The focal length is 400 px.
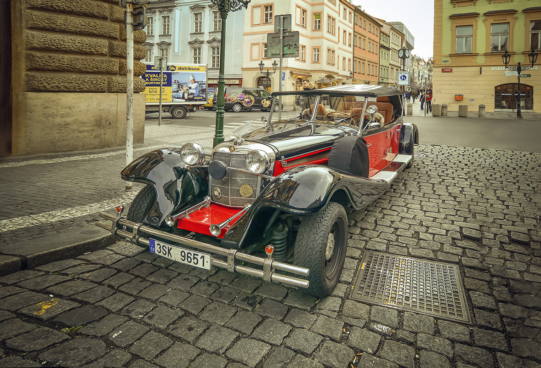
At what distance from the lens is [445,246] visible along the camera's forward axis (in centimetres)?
418

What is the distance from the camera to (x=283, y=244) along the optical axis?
10.4ft

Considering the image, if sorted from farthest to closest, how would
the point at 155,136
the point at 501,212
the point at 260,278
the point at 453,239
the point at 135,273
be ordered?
the point at 155,136
the point at 501,212
the point at 453,239
the point at 135,273
the point at 260,278

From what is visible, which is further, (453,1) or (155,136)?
(453,1)

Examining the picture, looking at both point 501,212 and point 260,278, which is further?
point 501,212

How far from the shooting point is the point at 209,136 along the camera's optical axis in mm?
12773

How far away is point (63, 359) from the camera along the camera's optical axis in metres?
2.34

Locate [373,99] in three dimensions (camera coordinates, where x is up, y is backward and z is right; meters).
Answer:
(1.12, -5.20, 1.36)

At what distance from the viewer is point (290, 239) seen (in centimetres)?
329

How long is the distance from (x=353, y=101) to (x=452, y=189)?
8.45 ft

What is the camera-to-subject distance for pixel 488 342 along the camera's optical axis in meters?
2.56

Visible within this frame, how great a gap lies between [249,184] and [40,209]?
289 cm

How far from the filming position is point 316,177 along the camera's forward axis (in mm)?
3162

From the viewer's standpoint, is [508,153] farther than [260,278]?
Yes

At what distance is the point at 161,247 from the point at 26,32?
7.11 metres

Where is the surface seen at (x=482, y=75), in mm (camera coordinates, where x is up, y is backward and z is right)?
(8638, -31406, 16839)

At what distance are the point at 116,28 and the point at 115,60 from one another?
2.37 feet

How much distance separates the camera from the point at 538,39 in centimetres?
3006

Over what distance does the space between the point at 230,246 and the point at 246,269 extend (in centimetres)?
37

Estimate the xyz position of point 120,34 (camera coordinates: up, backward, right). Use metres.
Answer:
(3.57, -9.45, -3.57)

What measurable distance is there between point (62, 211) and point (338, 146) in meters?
3.40

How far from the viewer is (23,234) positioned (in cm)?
403

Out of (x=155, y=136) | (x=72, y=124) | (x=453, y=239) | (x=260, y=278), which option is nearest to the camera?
(x=260, y=278)
